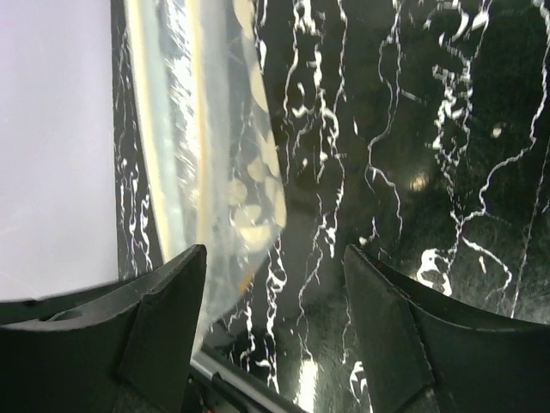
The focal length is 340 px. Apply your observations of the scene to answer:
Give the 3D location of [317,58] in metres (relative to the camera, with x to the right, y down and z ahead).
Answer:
(0.035, -0.135, 0.298)

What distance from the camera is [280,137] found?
0.335 metres

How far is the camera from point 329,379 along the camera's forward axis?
327 millimetres

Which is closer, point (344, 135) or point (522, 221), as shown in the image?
point (522, 221)

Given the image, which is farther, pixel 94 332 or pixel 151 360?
pixel 151 360

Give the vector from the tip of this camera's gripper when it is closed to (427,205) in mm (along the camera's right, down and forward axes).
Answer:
(113, -23, 101)

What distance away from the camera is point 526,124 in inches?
8.13

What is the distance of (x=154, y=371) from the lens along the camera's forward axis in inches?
3.47

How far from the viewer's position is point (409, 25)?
0.245m

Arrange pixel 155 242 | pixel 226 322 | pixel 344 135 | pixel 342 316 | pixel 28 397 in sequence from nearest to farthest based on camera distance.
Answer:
pixel 28 397, pixel 344 135, pixel 342 316, pixel 226 322, pixel 155 242

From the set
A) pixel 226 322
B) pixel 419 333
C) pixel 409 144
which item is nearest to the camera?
pixel 419 333

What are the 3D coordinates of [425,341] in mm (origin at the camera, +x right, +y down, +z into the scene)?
(31, 27, 69)

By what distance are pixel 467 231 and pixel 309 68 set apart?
19.1cm

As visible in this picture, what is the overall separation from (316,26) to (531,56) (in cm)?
16.7

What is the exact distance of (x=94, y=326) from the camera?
6.4 centimetres

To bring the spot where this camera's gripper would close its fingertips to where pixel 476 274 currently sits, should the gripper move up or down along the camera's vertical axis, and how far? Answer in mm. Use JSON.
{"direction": "down", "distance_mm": 25}

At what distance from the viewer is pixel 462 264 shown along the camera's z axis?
0.783 ft

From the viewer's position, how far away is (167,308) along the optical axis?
0.321 feet

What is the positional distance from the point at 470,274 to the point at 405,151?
100 mm

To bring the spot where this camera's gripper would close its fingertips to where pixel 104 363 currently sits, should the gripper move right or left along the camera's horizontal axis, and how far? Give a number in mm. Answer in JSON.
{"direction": "left", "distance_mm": 31}

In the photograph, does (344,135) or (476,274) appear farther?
(344,135)

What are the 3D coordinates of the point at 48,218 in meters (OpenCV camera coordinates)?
(-0.390, 0.013, 0.564)

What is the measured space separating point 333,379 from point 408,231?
0.167 meters

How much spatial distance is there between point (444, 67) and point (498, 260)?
13.7 centimetres

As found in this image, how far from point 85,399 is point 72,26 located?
2.146ft

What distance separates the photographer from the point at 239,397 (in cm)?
41.7

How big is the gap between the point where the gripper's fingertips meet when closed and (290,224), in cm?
19.0
